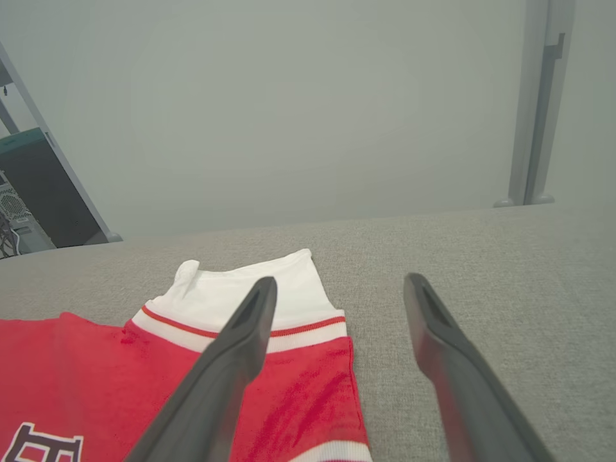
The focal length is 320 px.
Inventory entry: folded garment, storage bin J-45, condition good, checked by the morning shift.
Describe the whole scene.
A red and white piece of fabric lies on a flat grey surface, with a plain pale panel or wall behind it. Two dark gripper fingers reach in from the bottom edge, and part of some dark equipment shows at the far left.
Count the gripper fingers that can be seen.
Two
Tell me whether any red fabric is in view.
Yes, there is.
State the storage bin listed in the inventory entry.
J-45
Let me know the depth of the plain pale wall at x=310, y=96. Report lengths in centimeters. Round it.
Approx. 57 centimetres
